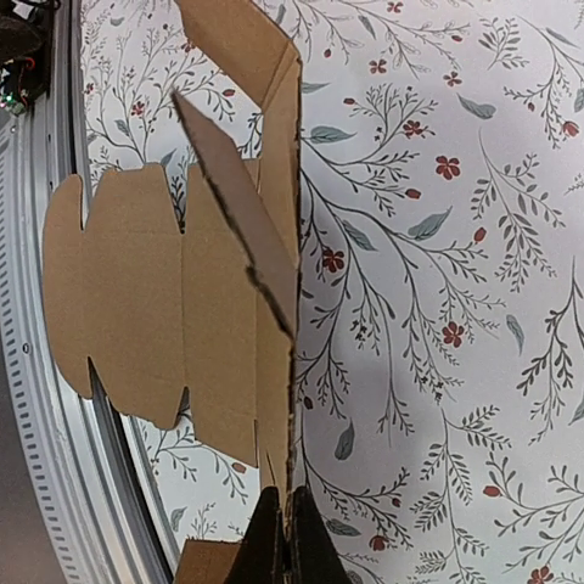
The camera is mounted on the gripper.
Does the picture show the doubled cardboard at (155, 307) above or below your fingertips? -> In the picture, the doubled cardboard at (155, 307) is above the fingertips.
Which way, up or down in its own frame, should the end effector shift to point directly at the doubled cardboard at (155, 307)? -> The gripper should go down.
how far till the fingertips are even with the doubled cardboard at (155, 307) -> Something like 196 millimeters.
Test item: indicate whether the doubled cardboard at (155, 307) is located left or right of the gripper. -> Left, no doubt.
